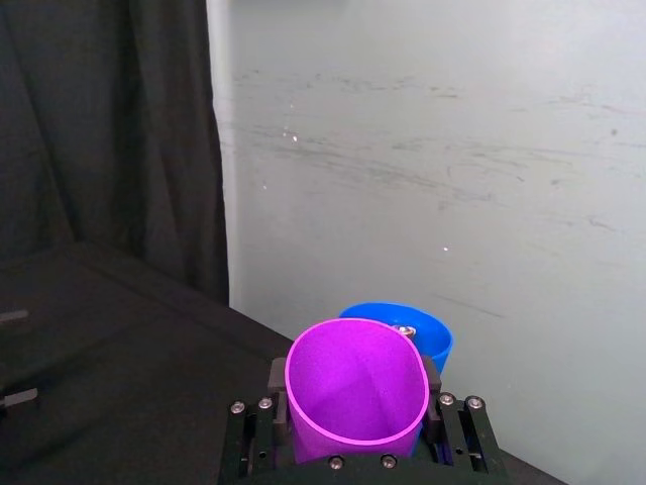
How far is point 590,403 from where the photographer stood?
590mm

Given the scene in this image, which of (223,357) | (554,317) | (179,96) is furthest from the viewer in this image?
(179,96)

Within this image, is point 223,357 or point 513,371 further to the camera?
point 513,371

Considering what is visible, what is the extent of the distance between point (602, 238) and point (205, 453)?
20.91 inches

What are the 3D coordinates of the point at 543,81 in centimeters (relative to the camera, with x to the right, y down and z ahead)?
(27.9, -20.4, 49.7)

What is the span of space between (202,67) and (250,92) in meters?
0.103

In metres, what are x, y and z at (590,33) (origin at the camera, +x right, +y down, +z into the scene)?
(0.310, -0.242, 0.455)

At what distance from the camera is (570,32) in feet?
1.526

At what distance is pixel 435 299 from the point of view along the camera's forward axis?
0.694 metres

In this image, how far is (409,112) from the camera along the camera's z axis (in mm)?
614

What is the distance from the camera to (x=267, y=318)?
1008 millimetres

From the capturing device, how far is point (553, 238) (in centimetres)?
54.7

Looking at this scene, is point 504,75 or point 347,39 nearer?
point 504,75

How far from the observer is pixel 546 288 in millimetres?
575

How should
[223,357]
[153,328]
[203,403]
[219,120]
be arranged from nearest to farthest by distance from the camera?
[203,403]
[223,357]
[153,328]
[219,120]

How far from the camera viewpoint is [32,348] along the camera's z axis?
47.0 cm

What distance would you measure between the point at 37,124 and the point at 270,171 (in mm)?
405

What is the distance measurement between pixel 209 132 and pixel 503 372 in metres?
0.715

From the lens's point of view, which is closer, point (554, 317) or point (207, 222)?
point (554, 317)

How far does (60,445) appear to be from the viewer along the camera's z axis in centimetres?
35.1

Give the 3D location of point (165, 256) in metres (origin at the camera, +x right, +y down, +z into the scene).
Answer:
(-0.347, 0.029, 0.876)

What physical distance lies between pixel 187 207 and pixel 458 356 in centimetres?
62.4

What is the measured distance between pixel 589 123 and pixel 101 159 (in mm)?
777
